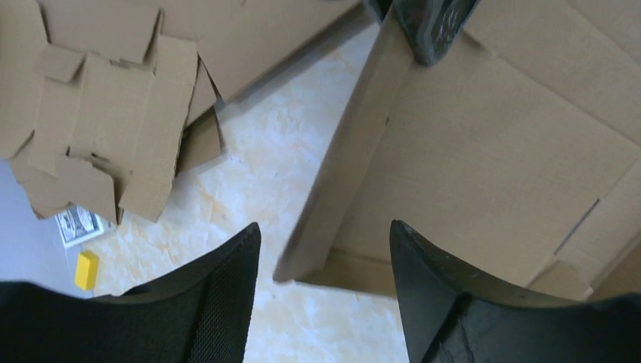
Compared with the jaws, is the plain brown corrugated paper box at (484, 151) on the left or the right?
right
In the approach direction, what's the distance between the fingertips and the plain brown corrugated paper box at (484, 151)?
4.3 cm
